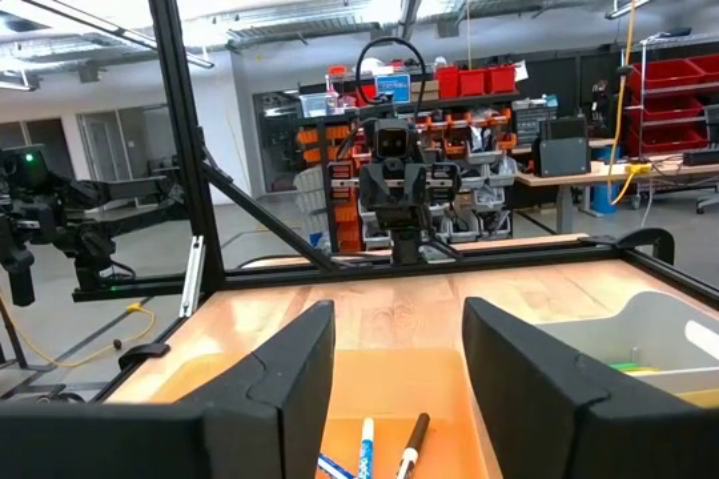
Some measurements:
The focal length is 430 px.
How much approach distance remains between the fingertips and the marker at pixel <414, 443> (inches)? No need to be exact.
roughly 7 in
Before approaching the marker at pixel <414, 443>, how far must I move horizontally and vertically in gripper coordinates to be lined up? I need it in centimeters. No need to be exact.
right 4 cm; down 22 cm
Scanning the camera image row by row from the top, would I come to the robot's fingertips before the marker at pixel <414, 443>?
yes
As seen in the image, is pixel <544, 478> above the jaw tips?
no
